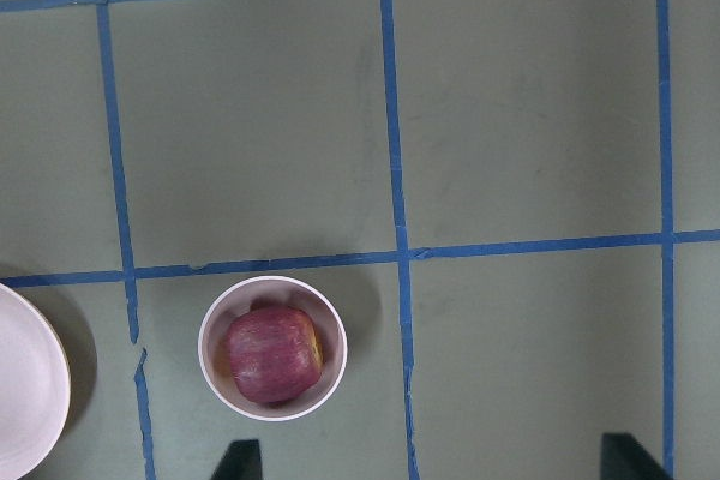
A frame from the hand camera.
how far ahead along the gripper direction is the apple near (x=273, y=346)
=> 0.276 m
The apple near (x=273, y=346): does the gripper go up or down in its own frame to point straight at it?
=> down
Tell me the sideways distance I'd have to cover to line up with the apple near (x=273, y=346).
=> left 0.104 m
